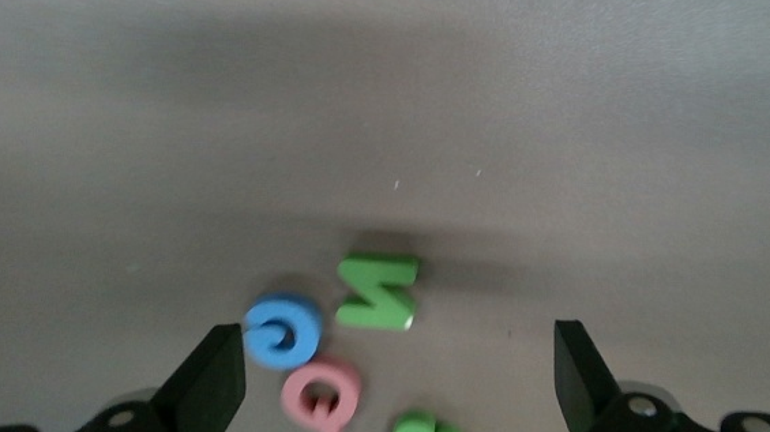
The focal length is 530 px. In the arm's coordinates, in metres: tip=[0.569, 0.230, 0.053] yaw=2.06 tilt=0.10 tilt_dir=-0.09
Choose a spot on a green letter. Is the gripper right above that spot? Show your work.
Green letter: at (374, 274)
Spot straight below the gripper: (412, 263)
Gap right in the picture ≈ -0.015 m
Gap up in the picture ≈ -0.005 m
Picture right, in the arm's axes = (cos(yaw), sin(yaw)) = (cos(2.06), sin(2.06)) = (-0.470, 0.883)
Picture up, in the arm's axes = (-sin(yaw), cos(yaw)) = (-0.883, -0.470)
Move = gap right · picture right + gap up · picture up = -0.015 · (-0.470, 0.883) + (-0.005) · (-0.883, -0.470) = (0.011, -0.011) m
Goal = tip + move = (0.569, 0.230) + (0.011, -0.011) = (0.580, 0.219) m
Length of the move = √(0.011² + (-0.011)²) = 0.016 m
Lined up (within 0.02 m)? 0.016 < 0.02, so yes
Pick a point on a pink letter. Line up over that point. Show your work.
Pink letter: at (323, 416)
Spot straight below the gripper: (412, 263)
Gap right in the picture ≈ -0.040 m
Gap up in the picture ≈ -0.073 m
Picture right, in the arm's axes = (cos(yaw), sin(yaw)) = (cos(2.06), sin(2.06)) = (-0.470, 0.883)
Picture up, in the arm's axes = (-sin(yaw), cos(yaw)) = (-0.883, -0.470)
Move = gap right · picture right + gap up · picture up = -0.040 · (-0.470, 0.883) + (-0.073) · (-0.883, -0.470) = (0.083, -0.001) m
Goal = tip + move = (0.569, 0.230) + (0.083, -0.001) = (0.652, 0.229) m
Length of the move = √(0.083² + (-0.001)²) = 0.083 m
Lined up before the move (within 0.02 m)? 0.083 ≥ 0.02, so no
